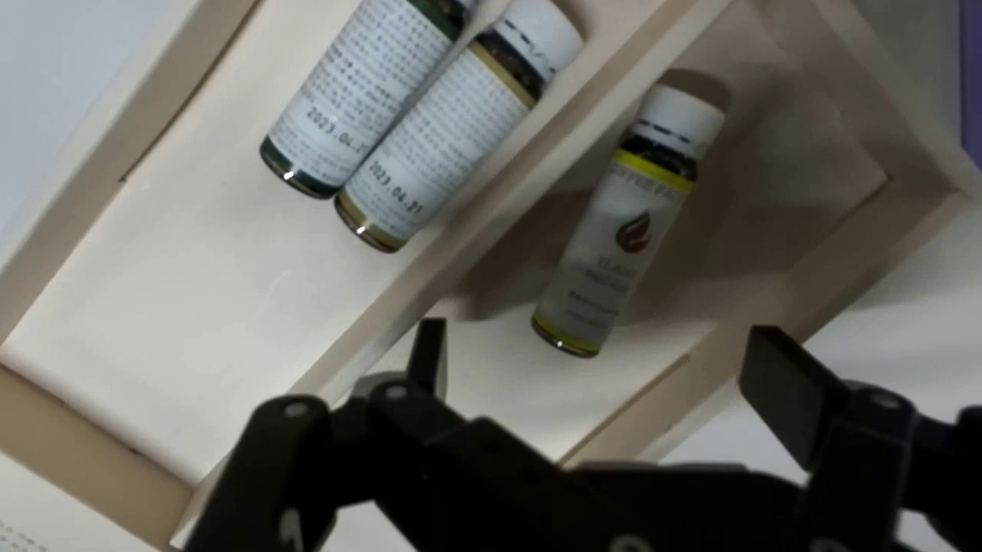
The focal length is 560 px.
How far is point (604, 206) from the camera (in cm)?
15.8
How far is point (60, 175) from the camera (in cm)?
14.3
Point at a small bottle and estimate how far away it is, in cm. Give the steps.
Location: (482, 96)
Edge pixels: (426, 93), (490, 151)
Span in the image = √((490 − 426)² + (151 − 93)²) = 86 px
True span ≈ 2.2 cm
Depth = focal length × true span ÷ span in the image = 560 × 2.2 ÷ 86 = 14.3 cm
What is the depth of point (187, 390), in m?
0.19
